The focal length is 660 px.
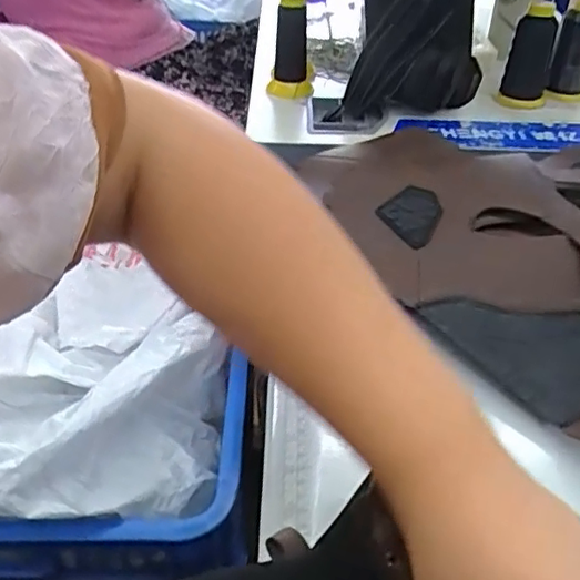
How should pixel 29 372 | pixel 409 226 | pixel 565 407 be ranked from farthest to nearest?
pixel 29 372, pixel 409 226, pixel 565 407

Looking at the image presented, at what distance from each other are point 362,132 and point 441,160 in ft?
0.413

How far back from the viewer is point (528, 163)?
23.66 inches

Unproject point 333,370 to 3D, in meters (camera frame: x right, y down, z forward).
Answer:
(0.017, 0.032, 0.261)

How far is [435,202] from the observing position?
1.885 ft

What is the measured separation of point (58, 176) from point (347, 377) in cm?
13.8

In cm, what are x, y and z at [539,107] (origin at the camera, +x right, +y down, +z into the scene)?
(30.2, -22.2, 79.5)

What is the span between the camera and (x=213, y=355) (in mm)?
673

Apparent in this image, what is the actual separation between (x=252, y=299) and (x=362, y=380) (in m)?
0.059

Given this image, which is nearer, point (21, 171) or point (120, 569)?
point (21, 171)

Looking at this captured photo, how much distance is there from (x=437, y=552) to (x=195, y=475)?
37.3 centimetres

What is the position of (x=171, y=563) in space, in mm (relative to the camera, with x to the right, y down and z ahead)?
(-102, 235, 574)

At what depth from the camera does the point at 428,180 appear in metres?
0.604

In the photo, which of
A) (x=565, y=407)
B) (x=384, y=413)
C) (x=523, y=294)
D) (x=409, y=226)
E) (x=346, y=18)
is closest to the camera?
(x=384, y=413)

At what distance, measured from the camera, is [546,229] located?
52.4cm

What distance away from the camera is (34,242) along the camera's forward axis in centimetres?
25.5

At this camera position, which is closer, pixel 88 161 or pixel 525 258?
pixel 88 161

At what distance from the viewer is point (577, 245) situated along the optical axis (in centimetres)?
50.4

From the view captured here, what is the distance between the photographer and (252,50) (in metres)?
1.232

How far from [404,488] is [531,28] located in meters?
0.678

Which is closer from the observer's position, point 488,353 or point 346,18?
point 488,353

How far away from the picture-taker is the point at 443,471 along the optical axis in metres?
0.240

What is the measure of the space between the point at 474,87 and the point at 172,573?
1.983 ft
